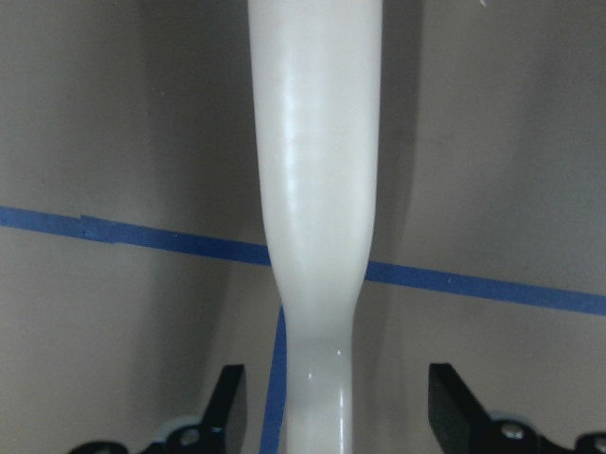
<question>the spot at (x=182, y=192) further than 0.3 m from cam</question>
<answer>nope</answer>
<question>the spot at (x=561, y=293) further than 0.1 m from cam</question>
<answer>yep</answer>
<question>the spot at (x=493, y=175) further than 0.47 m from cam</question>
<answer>nope</answer>
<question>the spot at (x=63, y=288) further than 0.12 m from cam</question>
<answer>yep</answer>
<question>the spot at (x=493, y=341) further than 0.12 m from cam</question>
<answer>yep</answer>
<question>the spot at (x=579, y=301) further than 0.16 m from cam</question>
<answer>yep</answer>
